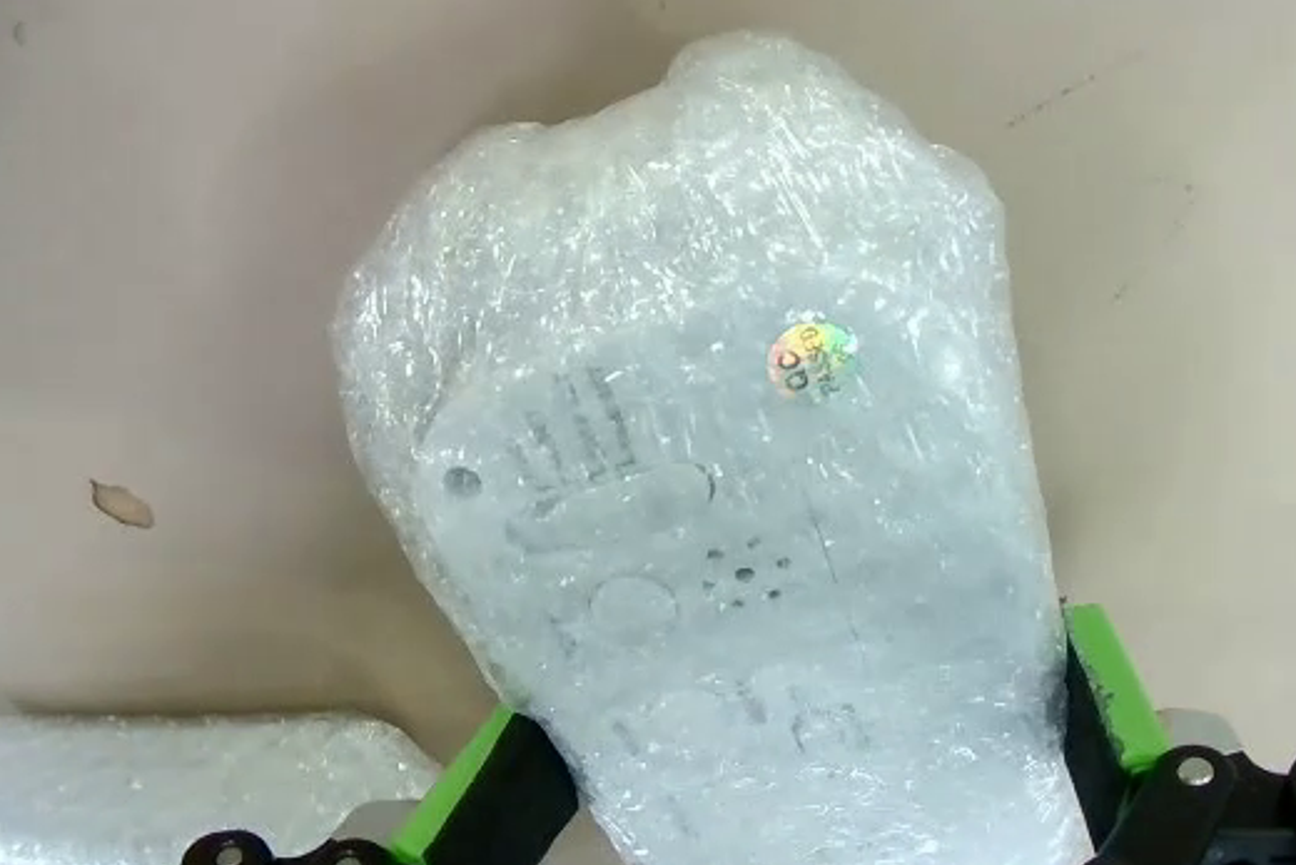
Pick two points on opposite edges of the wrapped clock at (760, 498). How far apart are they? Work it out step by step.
Actual size ≈ 7.5 cm
Edge pixels: (408, 551), (1032, 459)
Size in the image = √((1032 − 408)² + (551 − 459)²) = 631 px
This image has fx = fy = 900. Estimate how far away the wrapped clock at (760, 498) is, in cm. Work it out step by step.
Distance from the camera = focal length × actual size ÷ size in the image = 900 × 7.5 ÷ 631 = 10.7 cm
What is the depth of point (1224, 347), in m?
0.159
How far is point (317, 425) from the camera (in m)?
0.153
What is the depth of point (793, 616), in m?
0.107
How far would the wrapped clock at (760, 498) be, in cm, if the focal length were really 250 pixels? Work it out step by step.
Distance from the camera = focal length × actual size ÷ size in the image = 250 × 7.5 ÷ 631 = 3.0 cm
